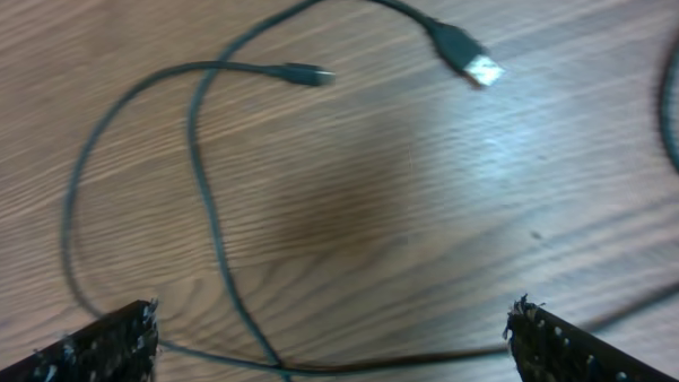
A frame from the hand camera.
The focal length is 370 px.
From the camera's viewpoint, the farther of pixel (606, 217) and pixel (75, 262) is pixel (75, 262).
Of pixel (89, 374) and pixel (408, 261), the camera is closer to pixel (89, 374).
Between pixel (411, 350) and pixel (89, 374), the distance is 191 millimetres.
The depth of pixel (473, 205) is 212 millimetres.
